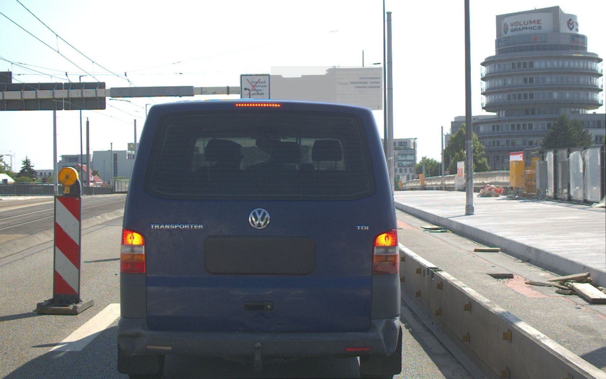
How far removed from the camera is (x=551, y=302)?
1268cm

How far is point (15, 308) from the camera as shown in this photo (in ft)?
37.8

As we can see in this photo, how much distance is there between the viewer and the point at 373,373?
22.8 ft

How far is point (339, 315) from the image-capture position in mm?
6667

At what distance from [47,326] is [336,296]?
193 inches

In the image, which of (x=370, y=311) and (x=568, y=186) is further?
(x=568, y=186)

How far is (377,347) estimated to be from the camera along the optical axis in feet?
21.6

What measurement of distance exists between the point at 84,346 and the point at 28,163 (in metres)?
2.58

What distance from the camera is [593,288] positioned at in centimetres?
1407

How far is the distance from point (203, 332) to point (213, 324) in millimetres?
115

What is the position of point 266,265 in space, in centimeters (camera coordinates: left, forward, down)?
(21, 672, 49)

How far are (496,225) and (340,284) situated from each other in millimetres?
18765

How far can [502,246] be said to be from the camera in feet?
72.0

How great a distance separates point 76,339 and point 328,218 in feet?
12.1

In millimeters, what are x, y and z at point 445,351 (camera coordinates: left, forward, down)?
(-1223, 9170, 1391)

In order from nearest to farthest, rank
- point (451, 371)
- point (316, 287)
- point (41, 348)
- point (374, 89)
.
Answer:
point (316, 287) → point (451, 371) → point (41, 348) → point (374, 89)

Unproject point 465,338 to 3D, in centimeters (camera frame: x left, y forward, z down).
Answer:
(-136, 899, 126)

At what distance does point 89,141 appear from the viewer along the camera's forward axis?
1138 centimetres

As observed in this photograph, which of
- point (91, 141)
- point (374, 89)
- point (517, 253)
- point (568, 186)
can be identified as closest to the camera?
point (91, 141)

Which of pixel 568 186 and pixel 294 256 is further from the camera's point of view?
pixel 568 186

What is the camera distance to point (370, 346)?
6621mm

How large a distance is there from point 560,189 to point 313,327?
34.4 metres

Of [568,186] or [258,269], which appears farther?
[568,186]
